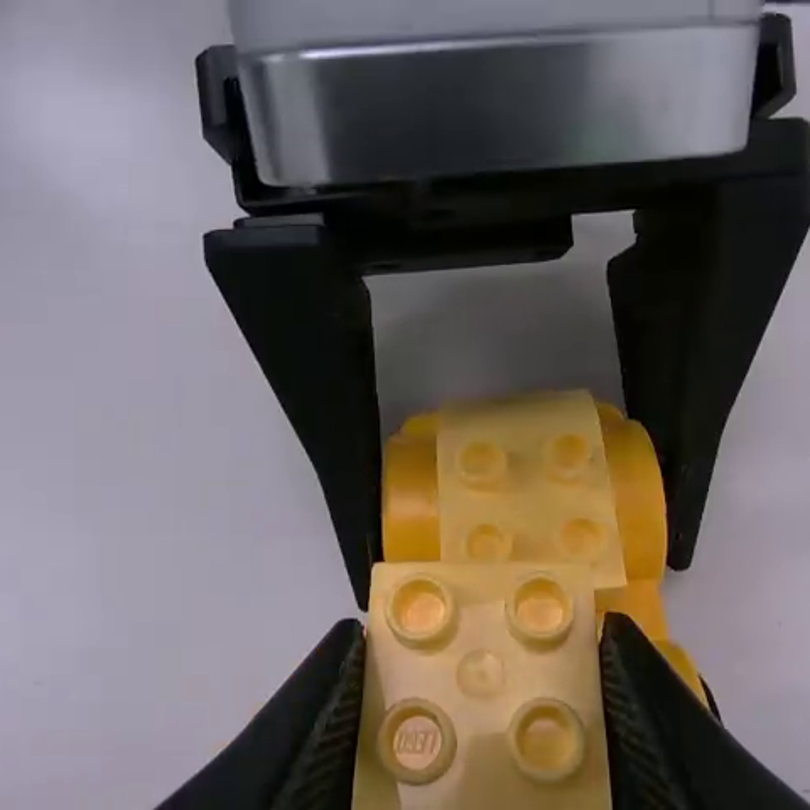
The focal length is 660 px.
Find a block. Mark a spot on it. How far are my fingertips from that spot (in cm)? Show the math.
Where the fingertips would meet: pixel (486, 655), depth ~ 9.5 cm
Block: pixel (481, 687), depth ~ 8.8 cm
Forward = object depth - fingertip depth = 8.8 - 9.5 = -0.7 cm
Right of the fingertips ~ -0.1 cm
Down from the fingertips ~ 0.2 cm
Total distance = sqrt(forward**2 + right**2 + down**2) = sqrt((-0.7)**2 + (-0.1)**2 + 0.2**2) = 0.7 cm
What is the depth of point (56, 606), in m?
0.151
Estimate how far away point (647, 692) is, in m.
0.072
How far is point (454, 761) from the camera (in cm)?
8.3
